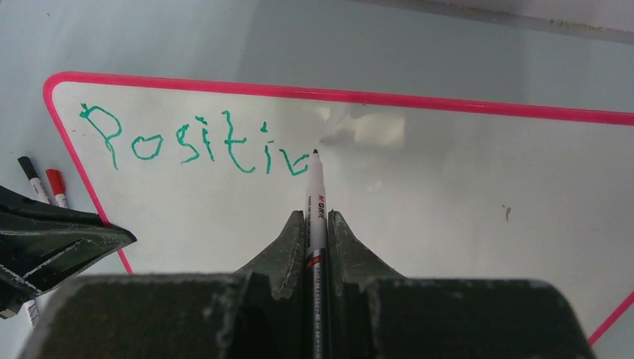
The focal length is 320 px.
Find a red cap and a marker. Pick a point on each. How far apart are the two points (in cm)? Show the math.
Red cap: at (54, 175), depth: about 44.6 cm
Marker: at (315, 190), depth: about 14.1 cm
Offset across the image: about 37.1 cm
Depth offset = 44.6 - 14.1 = 30.5 cm
Distance = sqrt(offset across the image^2 + depth offset^2) = sqrt(37.1^2 + 30.5^2) = 48.0 cm
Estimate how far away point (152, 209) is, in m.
0.256
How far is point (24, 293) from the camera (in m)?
0.256
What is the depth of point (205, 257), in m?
0.280
